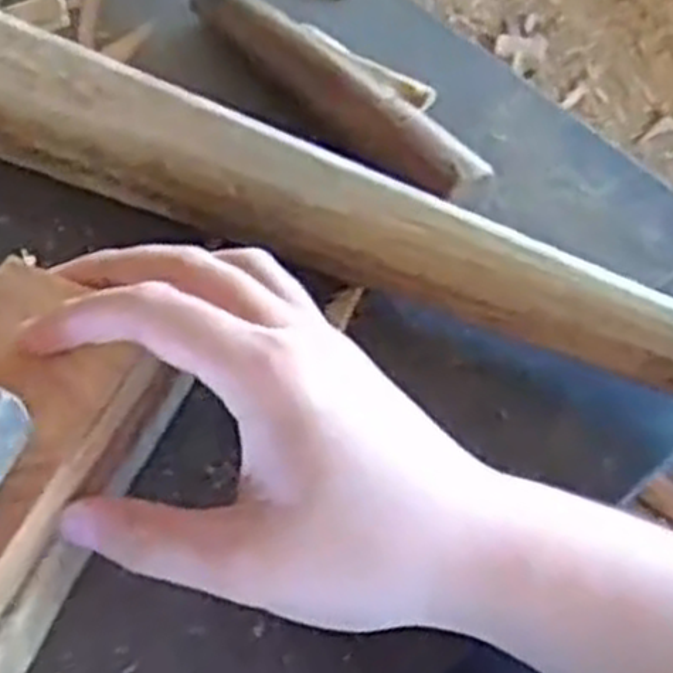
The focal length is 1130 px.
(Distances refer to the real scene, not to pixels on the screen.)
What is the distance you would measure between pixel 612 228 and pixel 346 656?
191mm

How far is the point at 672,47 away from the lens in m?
1.484

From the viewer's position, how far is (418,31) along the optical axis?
494 mm

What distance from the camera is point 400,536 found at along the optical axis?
1.061 ft

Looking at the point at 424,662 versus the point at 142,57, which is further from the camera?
the point at 142,57

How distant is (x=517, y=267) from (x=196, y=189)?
0.388 feet

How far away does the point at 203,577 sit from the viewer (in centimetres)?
32.9

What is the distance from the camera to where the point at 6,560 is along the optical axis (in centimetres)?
32.7

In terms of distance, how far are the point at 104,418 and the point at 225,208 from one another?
10.1cm

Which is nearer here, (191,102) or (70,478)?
(70,478)

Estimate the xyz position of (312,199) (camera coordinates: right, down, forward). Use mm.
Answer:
(-9, -49, 400)

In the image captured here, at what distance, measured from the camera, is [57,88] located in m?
0.420

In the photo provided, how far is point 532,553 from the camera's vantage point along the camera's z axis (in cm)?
32.4

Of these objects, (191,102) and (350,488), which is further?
(191,102)

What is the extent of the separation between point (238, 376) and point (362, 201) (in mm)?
99

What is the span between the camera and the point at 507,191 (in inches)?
17.73

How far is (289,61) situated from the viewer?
45.7cm

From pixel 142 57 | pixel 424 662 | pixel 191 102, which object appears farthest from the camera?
pixel 142 57

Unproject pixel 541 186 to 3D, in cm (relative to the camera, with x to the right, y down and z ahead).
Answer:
(8.0, -5.9, 44.9)

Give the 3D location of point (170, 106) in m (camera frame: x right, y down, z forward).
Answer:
(-0.062, -0.085, 0.416)

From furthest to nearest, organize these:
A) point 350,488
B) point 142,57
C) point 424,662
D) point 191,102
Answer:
point 142,57 → point 191,102 → point 424,662 → point 350,488

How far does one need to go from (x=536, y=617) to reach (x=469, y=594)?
0.022 metres

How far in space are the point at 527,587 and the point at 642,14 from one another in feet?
4.359
